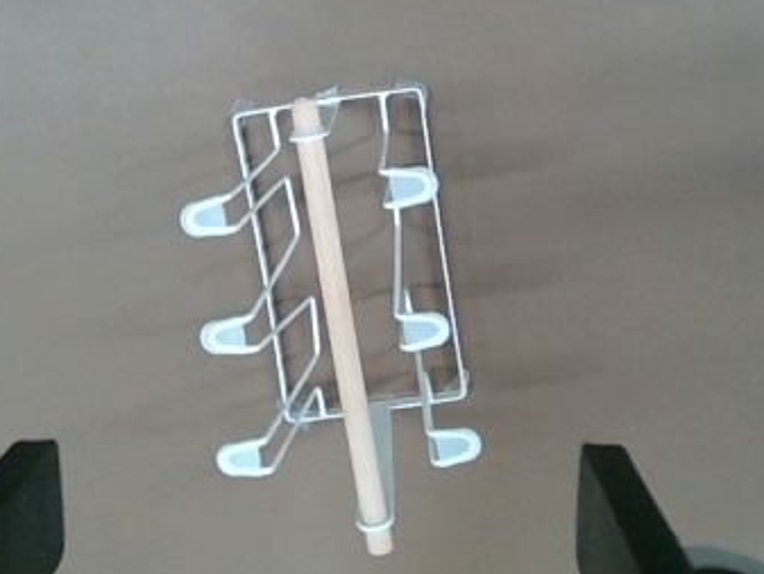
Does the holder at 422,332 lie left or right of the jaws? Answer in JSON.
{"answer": "right"}
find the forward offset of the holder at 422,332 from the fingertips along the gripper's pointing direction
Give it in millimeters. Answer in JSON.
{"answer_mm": 302}
